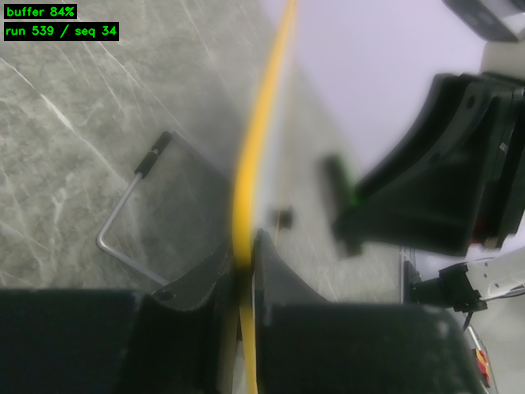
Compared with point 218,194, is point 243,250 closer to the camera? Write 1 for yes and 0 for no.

1

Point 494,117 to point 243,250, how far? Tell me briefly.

About 14.1 centimeters, straight-line.

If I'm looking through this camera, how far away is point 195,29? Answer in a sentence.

The depth is 46.1 centimeters.

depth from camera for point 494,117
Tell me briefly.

About 15.7 centimeters from the camera.

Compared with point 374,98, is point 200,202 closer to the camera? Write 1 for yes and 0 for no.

1

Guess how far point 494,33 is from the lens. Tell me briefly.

About 17.6 centimeters from the camera.

